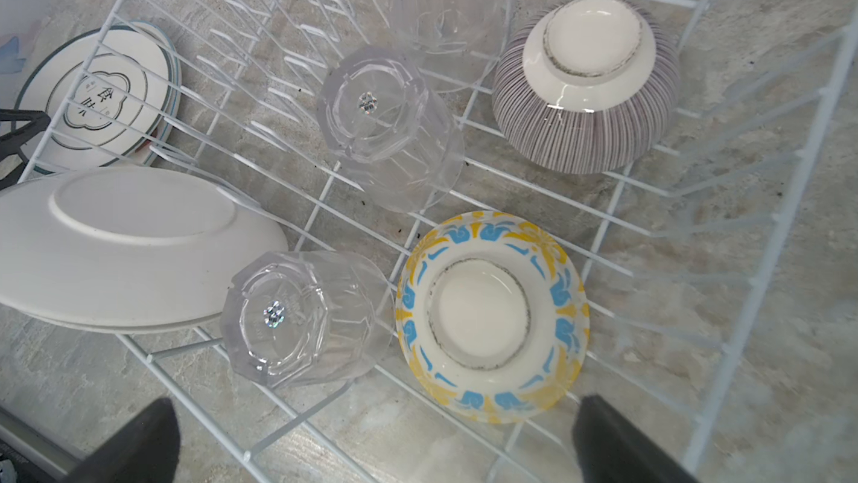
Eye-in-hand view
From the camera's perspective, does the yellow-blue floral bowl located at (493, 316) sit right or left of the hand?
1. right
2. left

1

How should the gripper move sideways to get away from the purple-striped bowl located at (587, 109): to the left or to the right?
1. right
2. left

2

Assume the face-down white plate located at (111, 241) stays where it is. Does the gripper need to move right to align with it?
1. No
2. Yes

1

